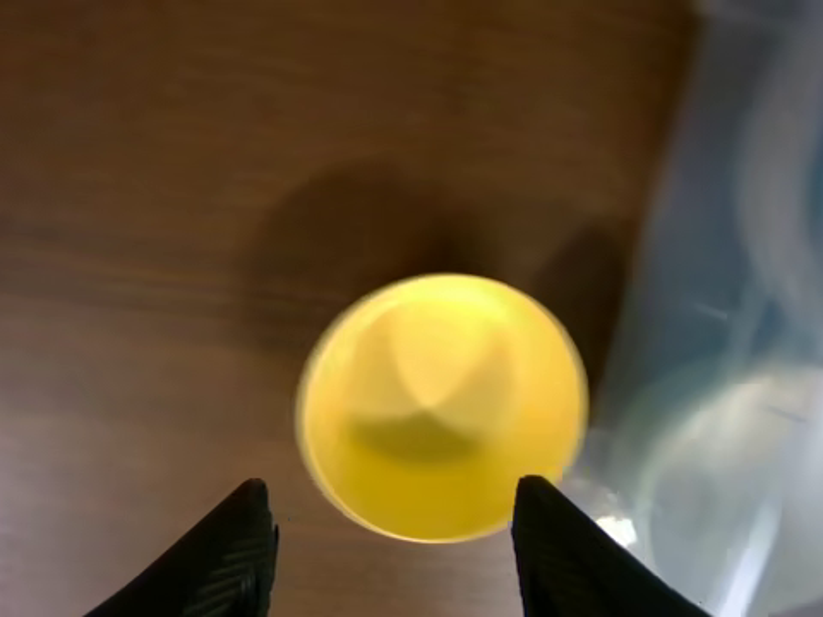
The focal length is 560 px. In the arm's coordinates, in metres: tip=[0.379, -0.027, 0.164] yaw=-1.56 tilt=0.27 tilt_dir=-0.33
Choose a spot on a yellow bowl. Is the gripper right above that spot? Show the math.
Yellow bowl: pixel (439, 403)
Spot straight below the gripper: (364, 314)
Offset right in the image ≈ 0.037 m
Offset up in the image ≈ -0.049 m
Image right, in the arm's axes = (cos(yaw), sin(yaw)) = (cos(-1.56), sin(-1.56)) = (0.011, -1.000)
Image up, in the arm's axes = (-sin(yaw), cos(yaw)) = (1.000, 0.011)
Move = offset right × image right + offset up × image up = 0.037 × (0.011, -1.000) + (-0.049) × (1.000, 0.011) = (-0.049, -0.038) m
Target = tip + move = (0.379, -0.027) + (-0.049, -0.038) = (0.330, -0.065) m
Distance to move = √((-0.049)² + (-0.038)²) = 0.062 m
Lined up (within 0.02 m)? 0.062 ≥ 0.02, so no
